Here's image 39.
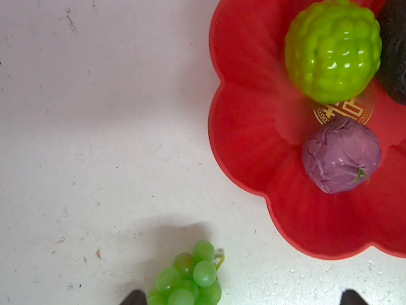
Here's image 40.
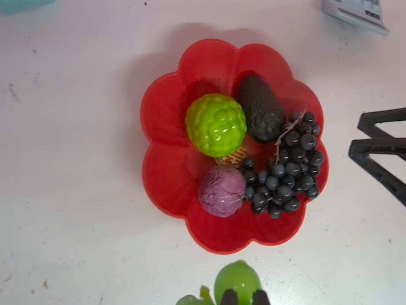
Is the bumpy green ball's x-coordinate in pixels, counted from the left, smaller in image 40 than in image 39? Yes
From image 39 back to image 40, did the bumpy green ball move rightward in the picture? No
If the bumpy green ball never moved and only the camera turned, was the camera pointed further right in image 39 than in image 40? No
